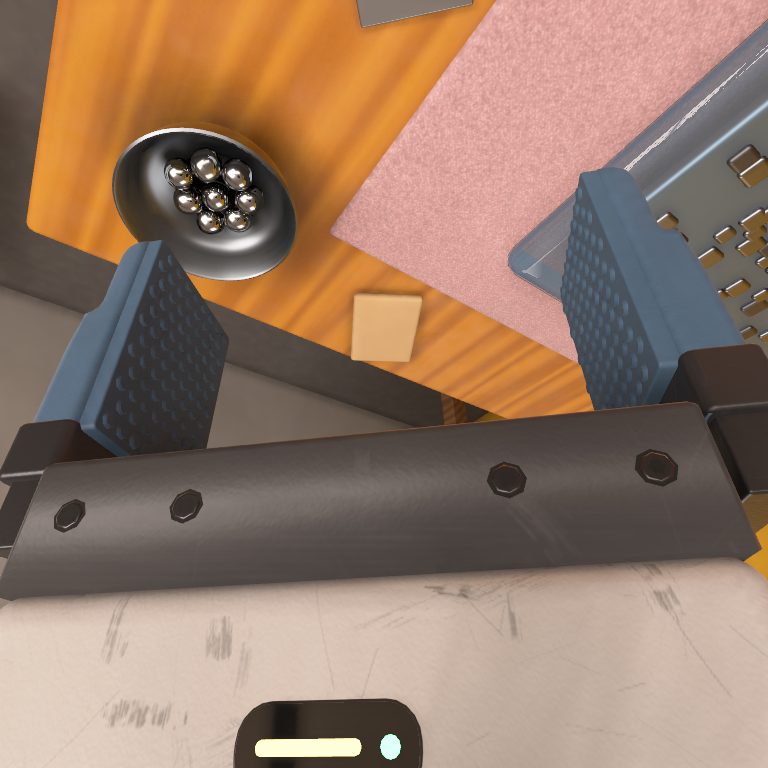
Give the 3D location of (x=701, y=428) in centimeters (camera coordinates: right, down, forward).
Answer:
(4.0, 0.6, 6.2)

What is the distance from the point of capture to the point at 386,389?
207.7cm

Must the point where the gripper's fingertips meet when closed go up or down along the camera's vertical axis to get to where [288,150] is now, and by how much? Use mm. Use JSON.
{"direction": "up", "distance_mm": 173}

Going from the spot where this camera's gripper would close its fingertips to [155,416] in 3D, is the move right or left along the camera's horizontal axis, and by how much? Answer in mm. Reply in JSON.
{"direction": "left", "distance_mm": 47}

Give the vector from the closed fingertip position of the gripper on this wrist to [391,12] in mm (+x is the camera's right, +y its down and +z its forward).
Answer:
(7, -231, 222)

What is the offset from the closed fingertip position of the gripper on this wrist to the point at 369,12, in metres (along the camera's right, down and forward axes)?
(-0.008, -0.230, 0.222)

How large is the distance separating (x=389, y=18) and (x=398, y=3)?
0.011m

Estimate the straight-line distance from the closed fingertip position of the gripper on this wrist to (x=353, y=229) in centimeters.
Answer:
39.1

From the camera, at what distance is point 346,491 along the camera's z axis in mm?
66

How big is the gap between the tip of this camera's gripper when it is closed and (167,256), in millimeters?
50

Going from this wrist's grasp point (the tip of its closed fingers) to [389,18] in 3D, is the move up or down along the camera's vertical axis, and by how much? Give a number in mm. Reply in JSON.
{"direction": "up", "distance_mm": 229}

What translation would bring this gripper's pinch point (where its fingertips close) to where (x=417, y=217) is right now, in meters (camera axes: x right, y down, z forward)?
(0.035, -0.133, 0.361)

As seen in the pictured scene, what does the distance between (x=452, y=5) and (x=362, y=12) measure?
63mm

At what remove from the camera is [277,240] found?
472mm

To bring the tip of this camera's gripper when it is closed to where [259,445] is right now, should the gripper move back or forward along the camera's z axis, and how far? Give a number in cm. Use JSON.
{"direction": "back", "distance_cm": 5.5}

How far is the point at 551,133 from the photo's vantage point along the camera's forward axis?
1.390 ft

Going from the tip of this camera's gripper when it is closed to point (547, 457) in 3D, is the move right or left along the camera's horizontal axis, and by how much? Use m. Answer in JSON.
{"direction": "right", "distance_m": 0.023}

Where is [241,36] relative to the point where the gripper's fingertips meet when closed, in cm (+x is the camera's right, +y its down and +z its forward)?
(-10.1, -22.2, 23.4)

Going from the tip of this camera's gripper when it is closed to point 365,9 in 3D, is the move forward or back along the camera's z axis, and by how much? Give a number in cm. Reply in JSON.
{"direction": "forward", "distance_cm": 22.1}
